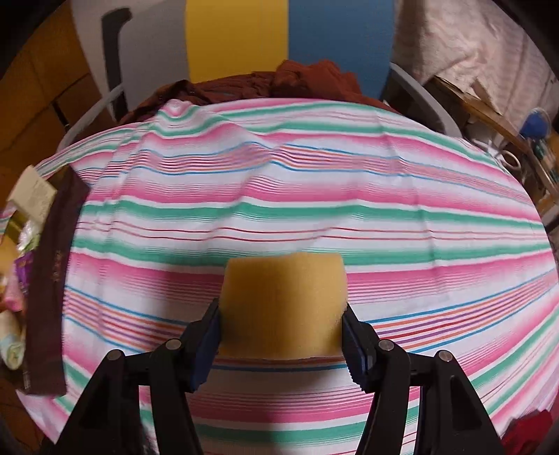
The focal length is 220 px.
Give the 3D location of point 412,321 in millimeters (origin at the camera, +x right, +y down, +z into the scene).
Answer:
(104, 59, 137)

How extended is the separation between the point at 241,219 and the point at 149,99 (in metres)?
0.58

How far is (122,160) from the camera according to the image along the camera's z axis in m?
0.22

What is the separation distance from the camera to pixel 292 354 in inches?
3.52

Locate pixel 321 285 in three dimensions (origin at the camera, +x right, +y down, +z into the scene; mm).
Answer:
(20, 19, 99)

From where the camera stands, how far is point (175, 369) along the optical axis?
61 mm

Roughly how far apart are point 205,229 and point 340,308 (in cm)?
12.7

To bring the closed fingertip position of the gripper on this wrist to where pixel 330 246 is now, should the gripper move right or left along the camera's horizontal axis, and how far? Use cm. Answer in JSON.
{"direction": "right", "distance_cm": 4.0}

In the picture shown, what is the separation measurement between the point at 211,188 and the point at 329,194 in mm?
112

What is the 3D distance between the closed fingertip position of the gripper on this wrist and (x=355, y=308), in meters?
0.06

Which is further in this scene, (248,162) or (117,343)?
(248,162)

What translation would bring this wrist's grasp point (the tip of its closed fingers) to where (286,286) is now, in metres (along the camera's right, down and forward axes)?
(0.002, -0.017, -0.030)

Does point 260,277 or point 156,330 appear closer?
point 260,277

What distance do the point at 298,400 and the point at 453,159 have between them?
35.6cm

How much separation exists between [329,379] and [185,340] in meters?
0.10

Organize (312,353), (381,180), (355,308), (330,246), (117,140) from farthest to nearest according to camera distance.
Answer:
(117,140) → (381,180) → (330,246) → (355,308) → (312,353)

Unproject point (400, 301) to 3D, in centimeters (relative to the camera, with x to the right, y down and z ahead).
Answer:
(9.5, 4.4, 14.5)

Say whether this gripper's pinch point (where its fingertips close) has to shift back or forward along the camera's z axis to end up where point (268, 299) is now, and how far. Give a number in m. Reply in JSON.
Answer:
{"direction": "back", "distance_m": 0.031}

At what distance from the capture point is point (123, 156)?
0.23 metres

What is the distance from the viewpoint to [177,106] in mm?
267

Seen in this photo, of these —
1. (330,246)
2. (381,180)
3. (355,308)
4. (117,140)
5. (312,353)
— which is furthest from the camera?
(117,140)

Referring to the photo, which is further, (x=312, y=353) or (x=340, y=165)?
(x=340, y=165)

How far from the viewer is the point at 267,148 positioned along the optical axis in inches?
8.08

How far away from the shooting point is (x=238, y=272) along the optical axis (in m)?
0.11

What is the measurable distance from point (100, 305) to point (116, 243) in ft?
0.20

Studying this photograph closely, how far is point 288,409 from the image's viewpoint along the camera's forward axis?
0.11 metres

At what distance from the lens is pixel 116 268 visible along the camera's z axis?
151 mm
